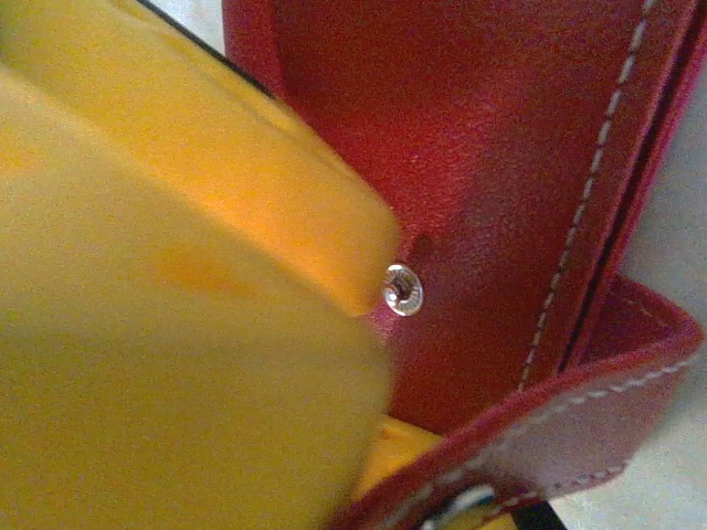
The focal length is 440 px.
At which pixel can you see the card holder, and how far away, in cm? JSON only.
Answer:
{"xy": [496, 167], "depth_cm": 5.8}

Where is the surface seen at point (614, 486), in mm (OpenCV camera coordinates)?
(42, 35, 70)

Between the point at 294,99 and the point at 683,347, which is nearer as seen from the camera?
the point at 683,347

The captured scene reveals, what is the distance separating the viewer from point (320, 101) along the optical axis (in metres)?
0.07

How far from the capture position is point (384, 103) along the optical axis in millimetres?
66

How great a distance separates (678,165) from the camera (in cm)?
5.2

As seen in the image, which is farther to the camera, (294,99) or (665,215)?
(294,99)

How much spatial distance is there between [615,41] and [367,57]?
0.111ft

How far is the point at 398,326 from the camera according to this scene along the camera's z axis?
2.89 inches

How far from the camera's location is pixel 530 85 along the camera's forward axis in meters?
0.05

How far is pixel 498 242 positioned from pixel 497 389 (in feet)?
0.08

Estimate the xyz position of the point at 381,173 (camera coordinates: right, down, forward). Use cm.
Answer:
(0.4, -1.5, 6.9)

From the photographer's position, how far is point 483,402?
6.9 cm

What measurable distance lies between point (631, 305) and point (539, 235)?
15 mm

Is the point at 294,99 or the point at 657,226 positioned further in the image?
the point at 294,99

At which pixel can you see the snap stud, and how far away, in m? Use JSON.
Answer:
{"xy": [404, 289], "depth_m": 0.070}

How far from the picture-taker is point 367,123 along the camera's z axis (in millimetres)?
69

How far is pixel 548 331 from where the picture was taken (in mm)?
60
